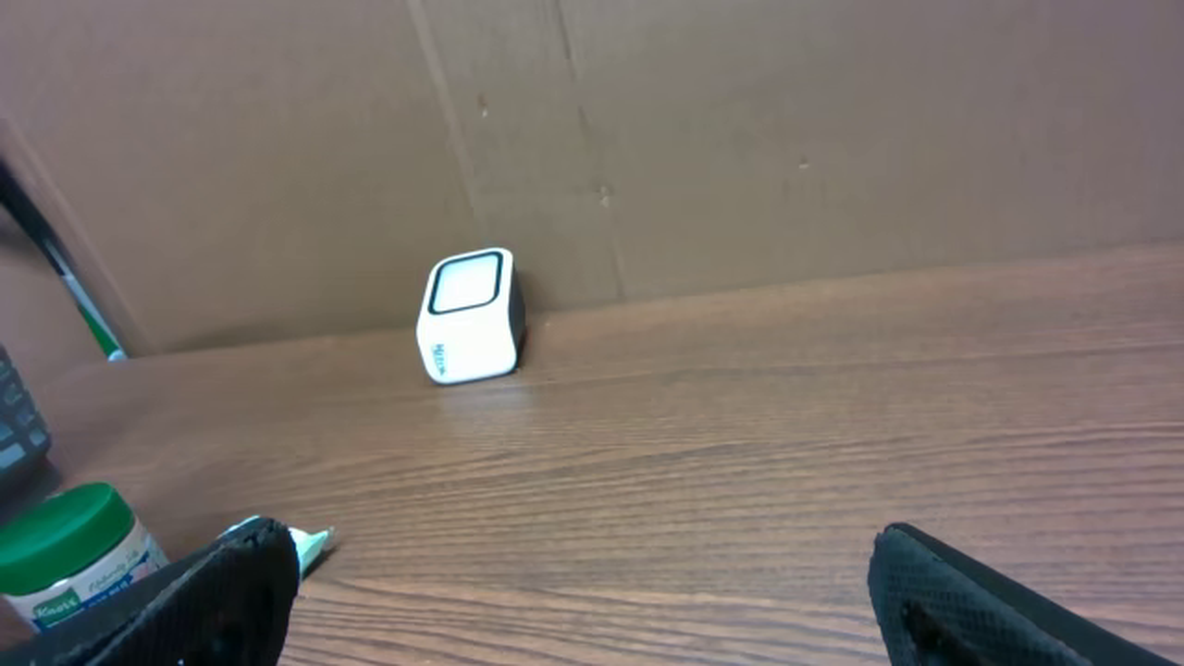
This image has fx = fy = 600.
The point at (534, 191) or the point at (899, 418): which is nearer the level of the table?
The point at (899, 418) is lower.
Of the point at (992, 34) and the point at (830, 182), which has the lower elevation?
The point at (830, 182) is lower.
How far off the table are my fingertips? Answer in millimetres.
I'd estimate 185 mm.
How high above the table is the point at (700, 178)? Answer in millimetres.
Its height is 119 mm.
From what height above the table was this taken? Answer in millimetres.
It's 255 mm up.
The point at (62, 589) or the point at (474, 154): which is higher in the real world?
It's the point at (474, 154).
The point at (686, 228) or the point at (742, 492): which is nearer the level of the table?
The point at (742, 492) is lower.
